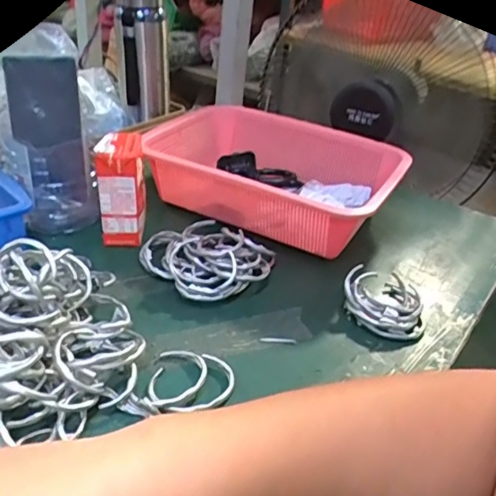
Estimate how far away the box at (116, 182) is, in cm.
57.1
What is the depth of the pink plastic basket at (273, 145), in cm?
67.6
